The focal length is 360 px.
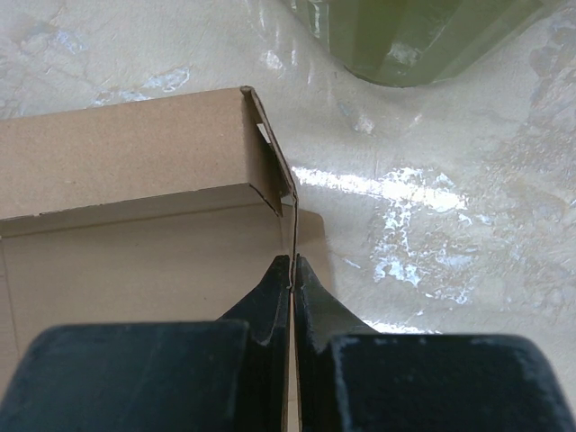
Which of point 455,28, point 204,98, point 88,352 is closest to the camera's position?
point 88,352

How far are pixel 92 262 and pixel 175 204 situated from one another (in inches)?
2.76

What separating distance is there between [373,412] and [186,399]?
16mm

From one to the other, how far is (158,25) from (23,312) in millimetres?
217

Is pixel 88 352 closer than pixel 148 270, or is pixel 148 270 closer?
pixel 88 352

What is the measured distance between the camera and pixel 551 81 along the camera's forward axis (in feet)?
0.723

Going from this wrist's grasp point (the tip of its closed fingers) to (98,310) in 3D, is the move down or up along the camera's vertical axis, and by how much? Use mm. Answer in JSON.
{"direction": "down", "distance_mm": 42}

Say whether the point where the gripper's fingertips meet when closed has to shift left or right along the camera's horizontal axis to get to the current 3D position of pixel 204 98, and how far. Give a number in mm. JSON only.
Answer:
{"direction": "left", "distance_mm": 24}

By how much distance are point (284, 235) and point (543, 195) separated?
0.166m

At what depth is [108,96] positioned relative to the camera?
237 mm

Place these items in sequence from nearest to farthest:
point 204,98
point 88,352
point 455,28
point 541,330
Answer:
point 88,352 → point 204,98 → point 455,28 → point 541,330

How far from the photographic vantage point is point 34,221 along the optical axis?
0.787 ft

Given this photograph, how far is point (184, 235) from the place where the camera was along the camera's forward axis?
0.773 feet

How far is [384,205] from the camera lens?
0.748ft

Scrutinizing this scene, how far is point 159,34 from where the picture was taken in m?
0.234

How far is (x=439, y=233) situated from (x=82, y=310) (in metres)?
0.244

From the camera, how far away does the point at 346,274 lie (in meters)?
0.230

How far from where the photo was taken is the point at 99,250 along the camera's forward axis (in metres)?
0.239

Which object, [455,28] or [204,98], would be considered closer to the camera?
[204,98]

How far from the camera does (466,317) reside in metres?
0.226

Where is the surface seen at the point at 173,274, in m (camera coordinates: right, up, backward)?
(-0.081, -0.036, -0.236)

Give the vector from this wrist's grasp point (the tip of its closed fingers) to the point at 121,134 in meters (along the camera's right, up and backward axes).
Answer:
(-0.047, 0.042, 0.051)

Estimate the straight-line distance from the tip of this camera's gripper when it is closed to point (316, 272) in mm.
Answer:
85

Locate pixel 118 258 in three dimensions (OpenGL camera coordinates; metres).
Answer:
(-0.120, -0.025, -0.238)

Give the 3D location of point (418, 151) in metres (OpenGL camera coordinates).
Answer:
(0.079, 0.045, -0.226)

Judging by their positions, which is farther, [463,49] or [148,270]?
[148,270]

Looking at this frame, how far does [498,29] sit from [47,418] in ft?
0.538
